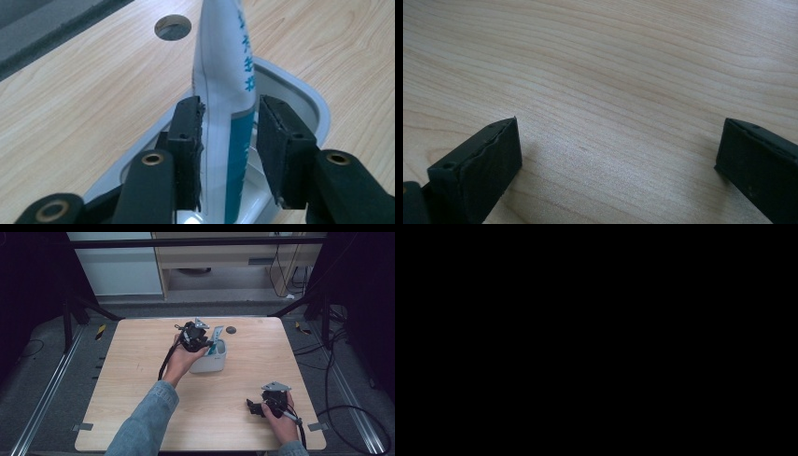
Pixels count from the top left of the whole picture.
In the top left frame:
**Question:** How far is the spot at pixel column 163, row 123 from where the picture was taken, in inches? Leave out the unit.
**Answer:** 5.5

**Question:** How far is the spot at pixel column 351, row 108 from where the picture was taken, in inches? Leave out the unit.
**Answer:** 10.6

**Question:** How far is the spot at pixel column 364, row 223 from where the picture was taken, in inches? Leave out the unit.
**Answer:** 2.0

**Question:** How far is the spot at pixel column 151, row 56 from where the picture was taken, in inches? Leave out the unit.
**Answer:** 12.6

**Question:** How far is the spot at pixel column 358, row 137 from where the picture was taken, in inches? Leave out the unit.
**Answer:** 10.0

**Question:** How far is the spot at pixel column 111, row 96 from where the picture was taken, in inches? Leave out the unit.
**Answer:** 11.6

